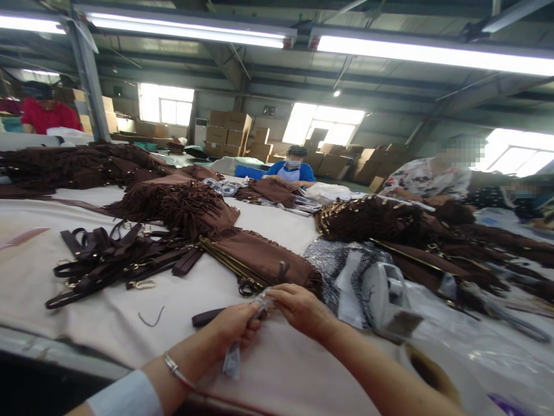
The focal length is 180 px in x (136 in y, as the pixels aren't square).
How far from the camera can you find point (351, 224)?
849 mm

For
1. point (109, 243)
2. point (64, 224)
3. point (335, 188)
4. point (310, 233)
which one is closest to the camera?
point (109, 243)

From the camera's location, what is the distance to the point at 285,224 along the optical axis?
971 millimetres

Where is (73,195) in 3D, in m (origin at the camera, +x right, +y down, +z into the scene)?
(-0.959, -0.080, 0.701)

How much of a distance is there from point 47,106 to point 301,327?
295.3cm

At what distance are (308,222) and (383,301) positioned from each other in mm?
589

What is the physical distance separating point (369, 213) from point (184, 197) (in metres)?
0.756

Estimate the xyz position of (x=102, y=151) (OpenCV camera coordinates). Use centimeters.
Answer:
(-101.8, -44.5, 90.0)

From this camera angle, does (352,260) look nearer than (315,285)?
No

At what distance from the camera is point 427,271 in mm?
685

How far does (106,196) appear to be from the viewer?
756 mm

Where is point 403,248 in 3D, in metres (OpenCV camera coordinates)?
(0.508, 0.218, 0.827)

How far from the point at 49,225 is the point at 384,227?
4.116 ft

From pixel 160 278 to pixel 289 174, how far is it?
1624mm

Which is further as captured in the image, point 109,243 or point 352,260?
point 352,260

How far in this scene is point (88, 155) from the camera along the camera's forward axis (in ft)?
2.748

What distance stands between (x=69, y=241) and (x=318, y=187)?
1.468 m

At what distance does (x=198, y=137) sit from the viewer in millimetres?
6907

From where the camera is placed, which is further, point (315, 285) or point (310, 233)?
point (310, 233)

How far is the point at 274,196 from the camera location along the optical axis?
1169 mm

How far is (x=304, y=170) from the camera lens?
1867 millimetres

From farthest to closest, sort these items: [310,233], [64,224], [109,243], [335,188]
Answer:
[335,188] > [310,233] > [64,224] > [109,243]

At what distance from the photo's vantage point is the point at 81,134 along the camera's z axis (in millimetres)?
1327
